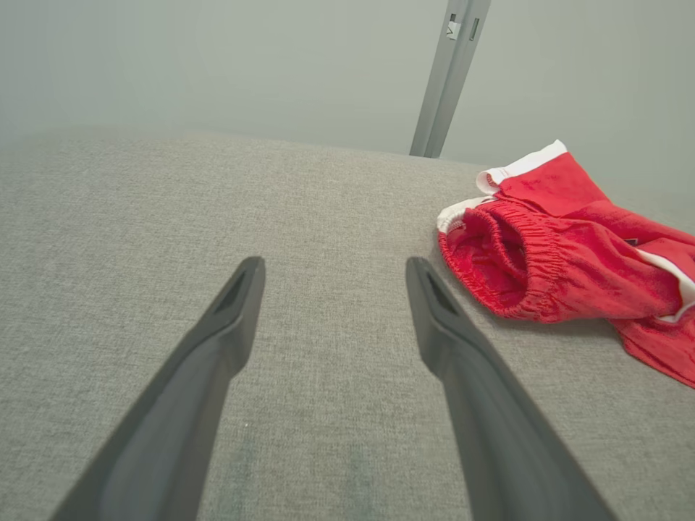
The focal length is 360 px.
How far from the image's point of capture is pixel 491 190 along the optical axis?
279 millimetres

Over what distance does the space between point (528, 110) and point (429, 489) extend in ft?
2.470

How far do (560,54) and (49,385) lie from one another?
2.760 feet

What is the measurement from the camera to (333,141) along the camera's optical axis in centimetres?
72.0

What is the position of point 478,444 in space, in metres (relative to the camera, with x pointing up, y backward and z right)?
(-0.032, -0.064, 0.023)

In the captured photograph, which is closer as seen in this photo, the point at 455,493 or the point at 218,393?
the point at 218,393

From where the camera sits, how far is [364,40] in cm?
60.8

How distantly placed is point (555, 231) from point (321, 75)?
0.560 metres

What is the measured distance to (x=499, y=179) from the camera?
0.273 metres

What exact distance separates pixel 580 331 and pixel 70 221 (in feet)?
1.152

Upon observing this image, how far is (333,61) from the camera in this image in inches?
24.65

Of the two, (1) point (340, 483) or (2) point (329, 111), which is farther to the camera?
(2) point (329, 111)

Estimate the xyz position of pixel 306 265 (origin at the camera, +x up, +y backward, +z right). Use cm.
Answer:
(-0.3, -23.6, -2.8)

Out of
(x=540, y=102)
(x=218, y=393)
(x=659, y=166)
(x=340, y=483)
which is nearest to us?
(x=218, y=393)

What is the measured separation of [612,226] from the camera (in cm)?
24.2

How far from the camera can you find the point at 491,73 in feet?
2.170

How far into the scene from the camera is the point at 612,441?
0.180 metres

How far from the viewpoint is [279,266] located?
231mm

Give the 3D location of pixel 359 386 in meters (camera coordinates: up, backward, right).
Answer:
(-0.063, -0.180, 0.006)

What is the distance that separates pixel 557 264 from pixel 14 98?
0.956m

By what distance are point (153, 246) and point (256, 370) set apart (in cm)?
11.8

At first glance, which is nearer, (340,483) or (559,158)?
(340,483)

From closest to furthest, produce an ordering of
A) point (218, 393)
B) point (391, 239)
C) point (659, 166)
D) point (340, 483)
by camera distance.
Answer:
point (218, 393)
point (340, 483)
point (391, 239)
point (659, 166)
